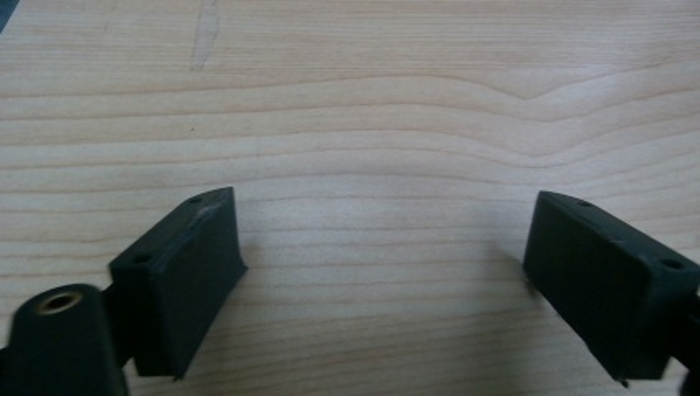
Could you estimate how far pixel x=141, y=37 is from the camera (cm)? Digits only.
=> 14.2
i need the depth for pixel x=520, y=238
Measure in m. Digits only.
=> 0.105
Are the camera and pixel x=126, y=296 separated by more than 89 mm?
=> No
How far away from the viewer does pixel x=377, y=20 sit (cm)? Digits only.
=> 14.7
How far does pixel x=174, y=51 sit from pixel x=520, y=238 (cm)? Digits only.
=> 14.1
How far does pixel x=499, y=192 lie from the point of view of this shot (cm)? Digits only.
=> 11.1
